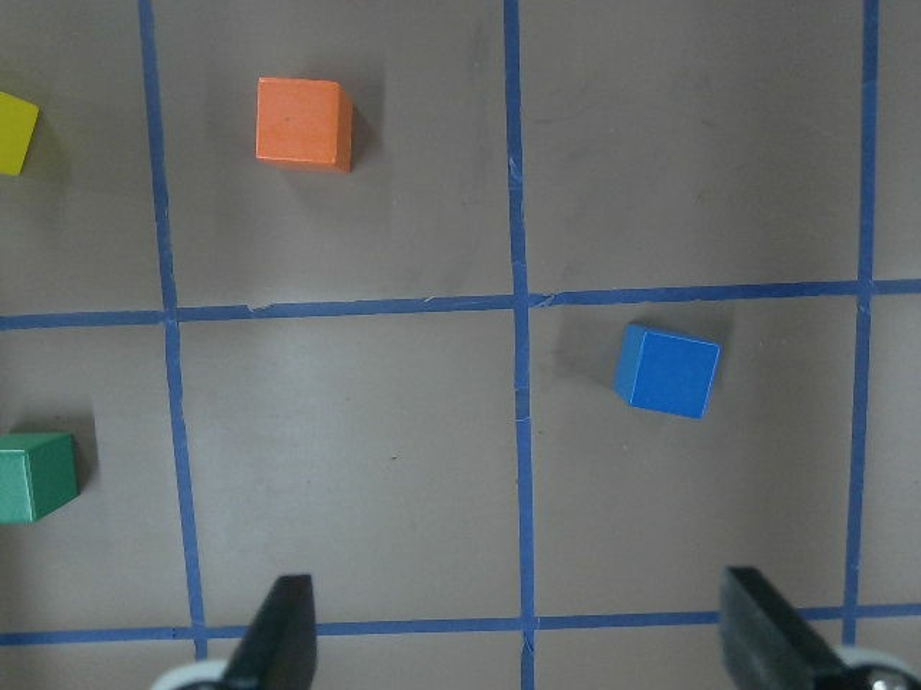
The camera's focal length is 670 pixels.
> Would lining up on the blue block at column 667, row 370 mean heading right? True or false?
True.
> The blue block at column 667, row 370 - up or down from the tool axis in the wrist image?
Up.
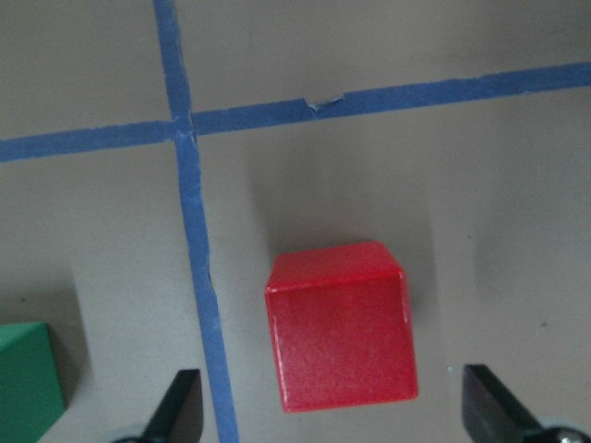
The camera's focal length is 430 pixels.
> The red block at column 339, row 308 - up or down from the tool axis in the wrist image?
Up.
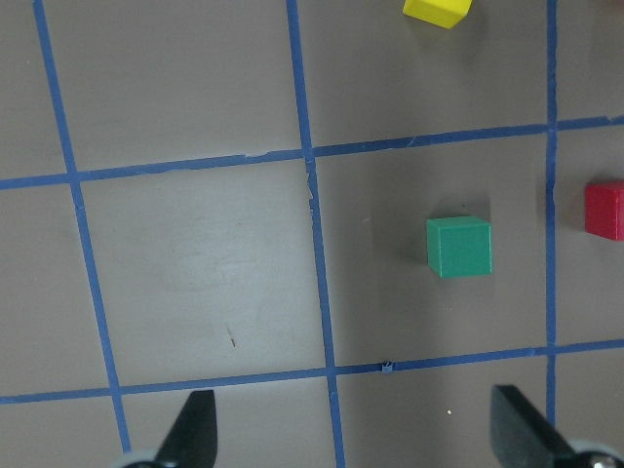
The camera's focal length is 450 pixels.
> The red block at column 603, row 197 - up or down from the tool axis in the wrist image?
Up.
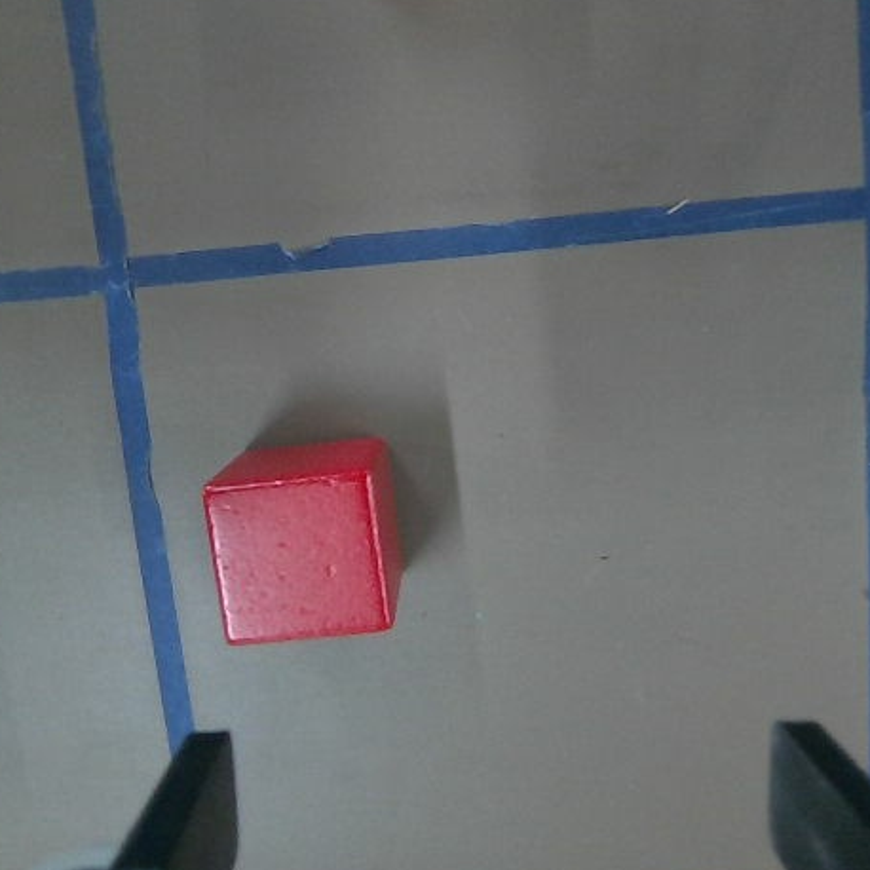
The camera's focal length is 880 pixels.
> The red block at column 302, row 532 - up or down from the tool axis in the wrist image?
Up.
